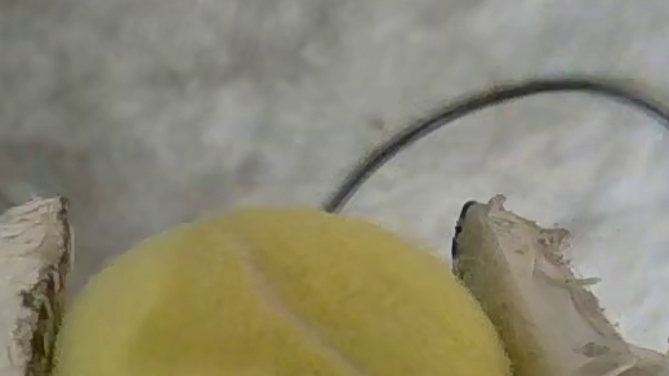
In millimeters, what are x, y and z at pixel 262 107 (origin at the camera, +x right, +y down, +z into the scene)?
(-44, -46, 488)

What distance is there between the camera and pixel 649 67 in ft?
1.674

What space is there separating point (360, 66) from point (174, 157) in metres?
0.120

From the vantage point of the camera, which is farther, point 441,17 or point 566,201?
point 566,201

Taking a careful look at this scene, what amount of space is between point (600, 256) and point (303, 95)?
221 millimetres

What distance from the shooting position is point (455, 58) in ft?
1.615

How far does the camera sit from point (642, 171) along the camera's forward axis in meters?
0.539

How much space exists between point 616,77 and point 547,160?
0.058m

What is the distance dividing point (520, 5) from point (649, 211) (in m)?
0.162

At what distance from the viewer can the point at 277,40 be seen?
18.64 inches

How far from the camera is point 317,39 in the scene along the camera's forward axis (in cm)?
47.6

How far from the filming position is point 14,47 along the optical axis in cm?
45.4

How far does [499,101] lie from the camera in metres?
0.506

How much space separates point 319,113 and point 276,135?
28mm

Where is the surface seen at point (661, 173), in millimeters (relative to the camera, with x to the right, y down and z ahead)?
(193, -7, 541)

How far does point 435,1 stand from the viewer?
477 millimetres

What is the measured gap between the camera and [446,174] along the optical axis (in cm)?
52.1

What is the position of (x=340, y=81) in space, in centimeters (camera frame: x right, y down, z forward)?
(0.1, -6.0, 48.9)

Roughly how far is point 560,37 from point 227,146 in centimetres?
19.4

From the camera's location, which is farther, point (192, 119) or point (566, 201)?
point (566, 201)
